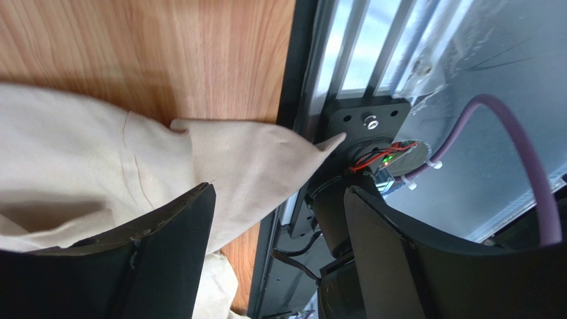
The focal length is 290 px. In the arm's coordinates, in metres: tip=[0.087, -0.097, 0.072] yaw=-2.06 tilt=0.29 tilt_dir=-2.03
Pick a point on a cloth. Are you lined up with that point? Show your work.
Cloth: at (97, 165)
Where the gripper would land: (251, 112)
Error right in the picture ~ -0.104 m
Error up in the picture ~ -0.017 m
Picture right, in the arm's axes = (cos(yaw), sin(yaw)) = (cos(-2.06), sin(-2.06)) = (-0.470, -0.883)
Picture up, in the arm's axes = (-sin(yaw), cos(yaw)) = (0.883, -0.470)
Move = error right * picture right + error up * picture up = -0.104 * (-0.470, -0.883) + (-0.017) * (0.883, -0.470) = (0.034, 0.100) m
Target = tip + move = (0.087, -0.097) + (0.034, 0.100) = (0.121, 0.003) m
Distance to move = sqrt(0.034**2 + 0.100**2) = 0.106 m
Lined up (within 0.02 m)? 0.106 >= 0.02, so no
